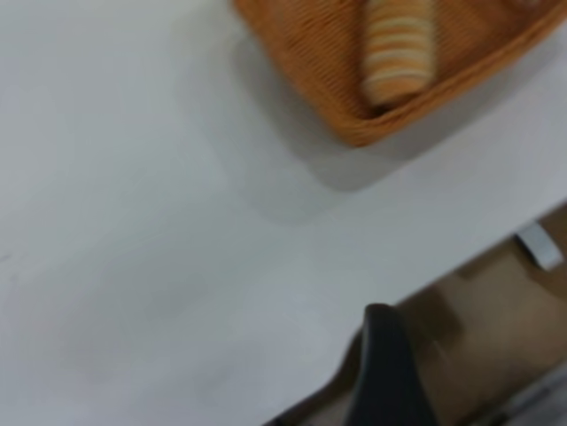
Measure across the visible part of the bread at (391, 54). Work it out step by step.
True size ≈ 6.5 cm
Edges: (361, 54), (436, 54)
Size in the image = 436 - 361 = 75 px
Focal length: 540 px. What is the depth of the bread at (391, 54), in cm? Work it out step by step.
Distance = focal length * true size / size in the image = 540 * 6.5 / 75 = 46.8 cm
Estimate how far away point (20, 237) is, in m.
0.471
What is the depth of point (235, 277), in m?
0.458
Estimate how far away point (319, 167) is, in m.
0.497
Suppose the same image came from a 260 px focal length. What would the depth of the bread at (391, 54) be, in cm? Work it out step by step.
Distance = focal length * true size / size in the image = 260 * 6.5 / 75 = 22.5 cm
